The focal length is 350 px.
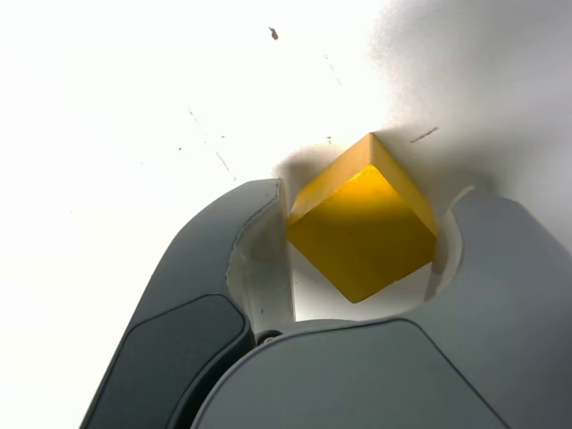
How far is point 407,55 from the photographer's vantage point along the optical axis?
123 mm

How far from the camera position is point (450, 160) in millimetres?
136

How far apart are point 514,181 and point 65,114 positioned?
200 mm

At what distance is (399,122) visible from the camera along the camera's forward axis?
13.4cm

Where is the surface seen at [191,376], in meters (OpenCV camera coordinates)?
(-0.016, 0.028, 0.060)

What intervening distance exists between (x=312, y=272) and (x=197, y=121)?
8.9 centimetres

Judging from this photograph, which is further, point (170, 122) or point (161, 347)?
point (170, 122)

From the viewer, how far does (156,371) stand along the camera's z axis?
0.06 meters

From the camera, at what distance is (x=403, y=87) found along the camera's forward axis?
128 mm

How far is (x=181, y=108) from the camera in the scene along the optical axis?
5.95 inches

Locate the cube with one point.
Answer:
[363,220]

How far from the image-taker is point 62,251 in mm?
209

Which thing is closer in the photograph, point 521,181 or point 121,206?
point 521,181

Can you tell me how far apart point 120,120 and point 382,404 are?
159 mm

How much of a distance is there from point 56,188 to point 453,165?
0.645 ft

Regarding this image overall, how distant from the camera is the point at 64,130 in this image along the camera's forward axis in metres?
0.17

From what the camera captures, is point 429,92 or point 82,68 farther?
point 82,68

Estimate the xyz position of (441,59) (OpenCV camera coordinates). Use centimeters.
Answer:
(5.5, -5.5, 12.2)
